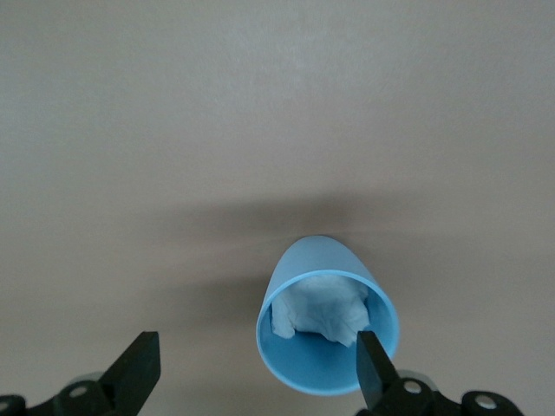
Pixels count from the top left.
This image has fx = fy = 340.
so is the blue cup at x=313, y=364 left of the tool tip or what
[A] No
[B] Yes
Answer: A
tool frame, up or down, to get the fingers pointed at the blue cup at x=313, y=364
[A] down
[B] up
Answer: A
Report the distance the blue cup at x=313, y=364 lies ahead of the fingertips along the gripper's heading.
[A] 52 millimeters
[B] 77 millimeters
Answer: A
